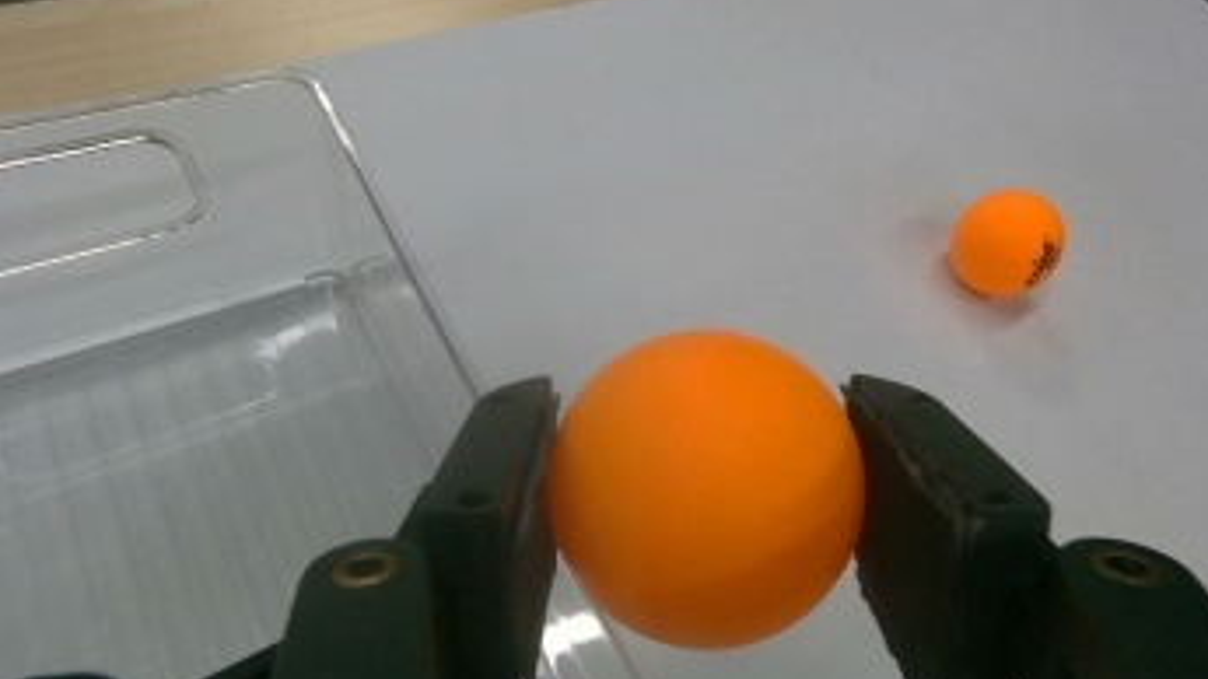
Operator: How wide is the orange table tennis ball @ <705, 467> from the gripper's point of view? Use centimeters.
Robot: 3.4 cm.
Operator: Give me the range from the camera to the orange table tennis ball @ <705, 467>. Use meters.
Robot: 0.071 m.
